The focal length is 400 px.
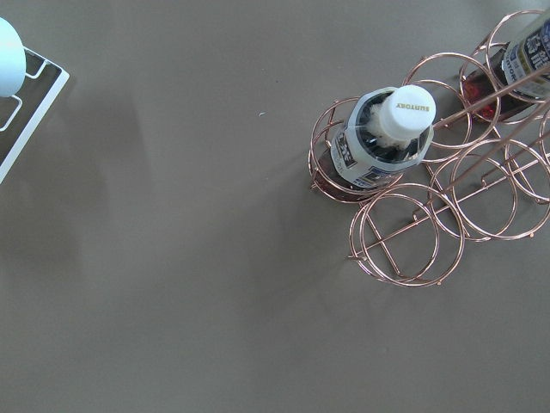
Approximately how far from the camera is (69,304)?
17.53 inches

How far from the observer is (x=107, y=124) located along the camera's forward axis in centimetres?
47.0

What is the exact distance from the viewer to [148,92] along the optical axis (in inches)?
18.64

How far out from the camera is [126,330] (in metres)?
0.440

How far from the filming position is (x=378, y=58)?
471 mm

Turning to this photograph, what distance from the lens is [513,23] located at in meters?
0.473

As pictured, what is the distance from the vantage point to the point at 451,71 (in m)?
0.466

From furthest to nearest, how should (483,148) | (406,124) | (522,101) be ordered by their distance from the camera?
(483,148), (522,101), (406,124)

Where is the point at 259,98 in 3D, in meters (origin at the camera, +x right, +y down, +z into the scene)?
(-0.019, -0.129, 0.469)

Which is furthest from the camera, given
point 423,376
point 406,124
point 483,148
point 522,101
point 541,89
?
point 483,148

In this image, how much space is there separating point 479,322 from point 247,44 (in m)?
0.410

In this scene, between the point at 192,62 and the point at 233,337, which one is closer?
the point at 233,337

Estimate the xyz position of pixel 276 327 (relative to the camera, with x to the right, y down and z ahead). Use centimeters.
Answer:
(0.1, 12.9, 43.6)

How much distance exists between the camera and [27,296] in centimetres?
44.7

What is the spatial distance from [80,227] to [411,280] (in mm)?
376

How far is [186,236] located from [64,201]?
14.8cm

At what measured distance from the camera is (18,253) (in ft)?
1.489

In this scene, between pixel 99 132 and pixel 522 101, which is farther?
pixel 99 132

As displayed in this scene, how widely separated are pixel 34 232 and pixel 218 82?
0.274 meters

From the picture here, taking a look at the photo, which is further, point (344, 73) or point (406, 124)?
point (344, 73)

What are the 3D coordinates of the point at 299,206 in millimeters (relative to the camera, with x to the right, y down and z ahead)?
(27, -2, 452)

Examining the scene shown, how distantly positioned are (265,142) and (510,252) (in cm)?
29.9

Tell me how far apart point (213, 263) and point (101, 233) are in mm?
132
